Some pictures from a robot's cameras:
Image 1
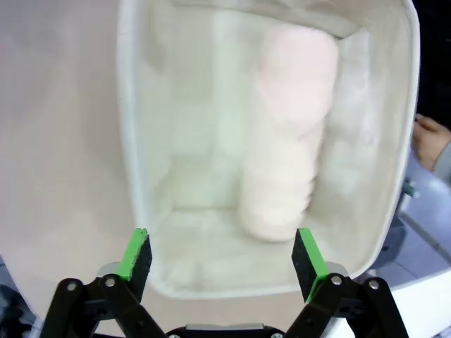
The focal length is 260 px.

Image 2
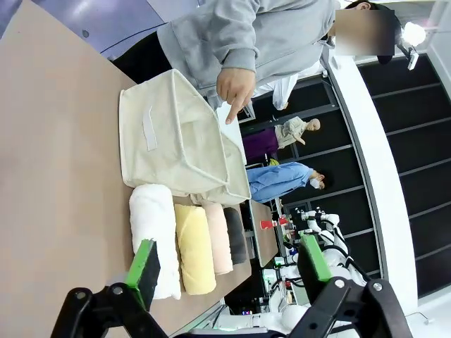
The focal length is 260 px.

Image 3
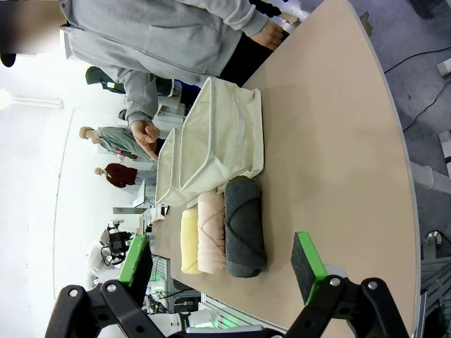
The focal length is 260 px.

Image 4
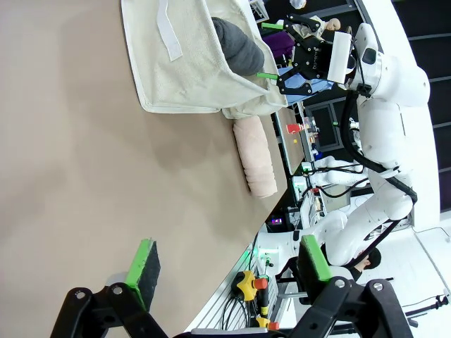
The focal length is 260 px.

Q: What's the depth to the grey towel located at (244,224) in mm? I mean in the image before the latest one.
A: about 496 mm
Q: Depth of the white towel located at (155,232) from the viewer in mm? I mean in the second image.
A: about 427 mm
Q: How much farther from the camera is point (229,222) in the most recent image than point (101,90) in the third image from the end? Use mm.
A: 83 mm
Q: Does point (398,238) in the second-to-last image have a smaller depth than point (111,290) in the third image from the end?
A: no
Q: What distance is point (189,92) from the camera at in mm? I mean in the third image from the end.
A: about 594 mm
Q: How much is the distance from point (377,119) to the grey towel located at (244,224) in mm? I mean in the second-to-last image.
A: about 312 mm
